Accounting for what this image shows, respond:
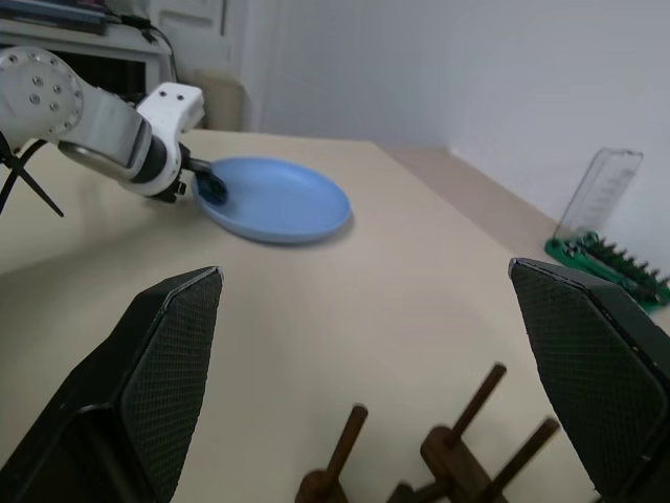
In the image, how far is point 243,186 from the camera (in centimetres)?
53.7

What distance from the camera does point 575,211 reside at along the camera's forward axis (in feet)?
2.059

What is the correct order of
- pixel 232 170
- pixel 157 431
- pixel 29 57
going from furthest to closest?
pixel 232 170, pixel 29 57, pixel 157 431

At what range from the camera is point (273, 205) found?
512 mm

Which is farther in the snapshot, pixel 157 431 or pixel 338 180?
pixel 338 180

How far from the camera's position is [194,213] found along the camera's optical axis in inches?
18.59

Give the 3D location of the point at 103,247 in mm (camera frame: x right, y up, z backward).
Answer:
(-214, 3, -387)

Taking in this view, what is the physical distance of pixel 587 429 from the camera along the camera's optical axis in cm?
7.2

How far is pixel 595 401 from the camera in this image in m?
0.070

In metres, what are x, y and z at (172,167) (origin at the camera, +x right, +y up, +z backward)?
(-0.147, 0.079, -0.385)

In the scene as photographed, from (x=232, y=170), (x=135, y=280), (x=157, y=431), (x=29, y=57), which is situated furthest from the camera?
(x=232, y=170)

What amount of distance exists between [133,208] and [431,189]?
46.6cm

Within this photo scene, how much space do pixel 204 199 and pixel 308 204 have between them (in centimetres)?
13.5

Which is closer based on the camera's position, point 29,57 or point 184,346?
point 184,346

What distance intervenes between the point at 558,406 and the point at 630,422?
20 mm

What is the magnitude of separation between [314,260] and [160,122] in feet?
0.670

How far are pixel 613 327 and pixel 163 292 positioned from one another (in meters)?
0.077

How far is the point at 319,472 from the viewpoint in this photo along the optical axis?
0.221 meters

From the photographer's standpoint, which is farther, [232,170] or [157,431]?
[232,170]

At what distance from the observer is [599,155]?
1.892 feet

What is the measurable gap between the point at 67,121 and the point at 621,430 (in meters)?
0.343

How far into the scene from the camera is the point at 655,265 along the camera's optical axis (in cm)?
60.7

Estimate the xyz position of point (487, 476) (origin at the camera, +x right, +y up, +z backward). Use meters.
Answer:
(0.098, -0.140, -0.254)
